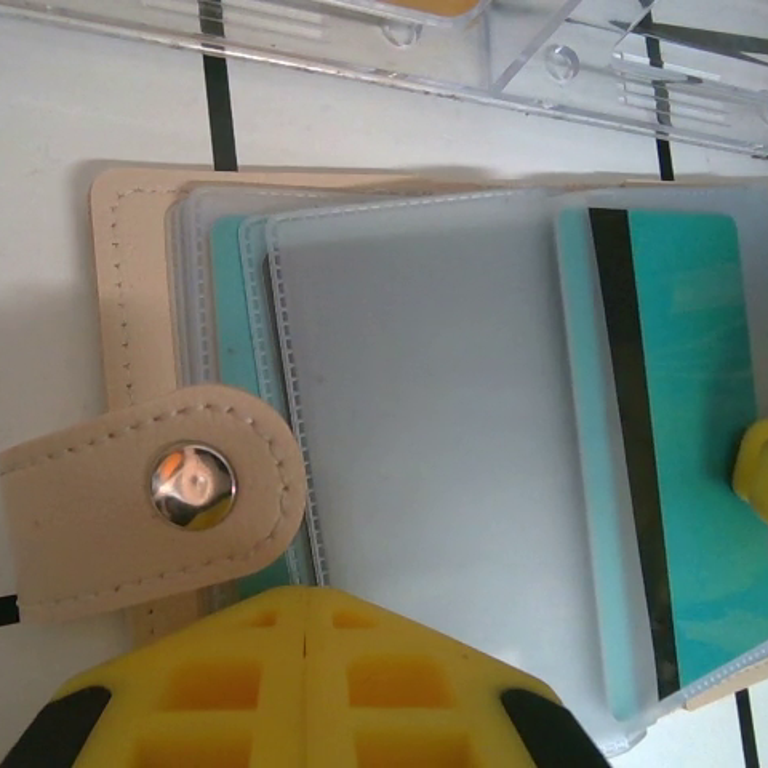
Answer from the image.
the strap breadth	22 mm
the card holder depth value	96 mm
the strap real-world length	35 mm
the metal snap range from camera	70 mm
